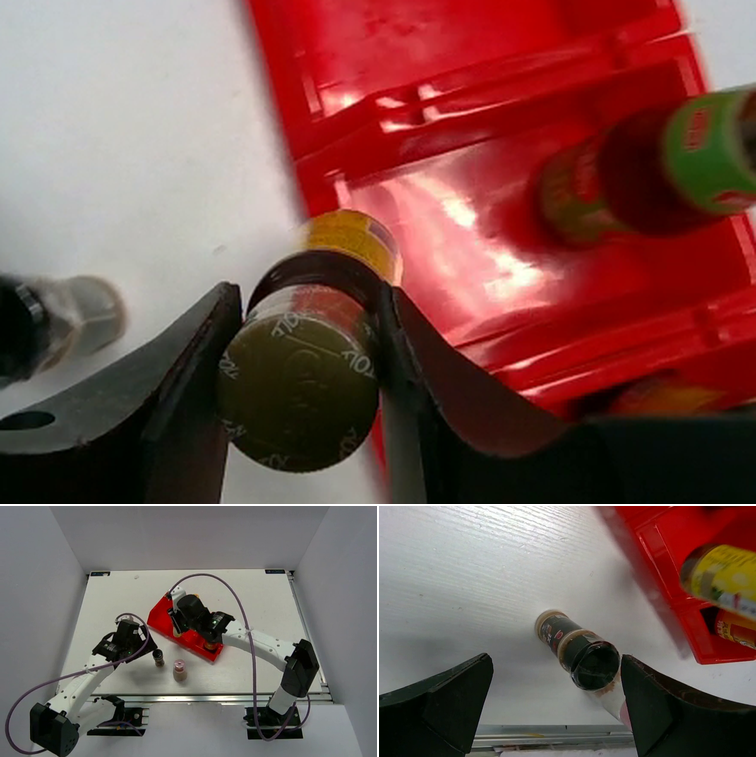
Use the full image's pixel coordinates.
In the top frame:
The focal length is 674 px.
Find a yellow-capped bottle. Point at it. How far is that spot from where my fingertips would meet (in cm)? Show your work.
Where the fingertips would meet: at (310, 302), depth ≈ 14.9 cm
Yellow-capped bottle: at (724, 149), depth ≈ 20.0 cm
Ahead = object depth − fingertip depth = 20.0 − 14.9 = 5.1 cm
Right of the fingertips ≈ 12.2 cm
Down from the fingertips ≈ -4.0 cm
Distance = √(ahead² + right² + down²) = √(5.1² + 12.2² + (-4.0)²) = 13.8 cm
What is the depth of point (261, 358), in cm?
11.4
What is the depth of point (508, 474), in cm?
4.3
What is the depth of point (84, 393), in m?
0.086
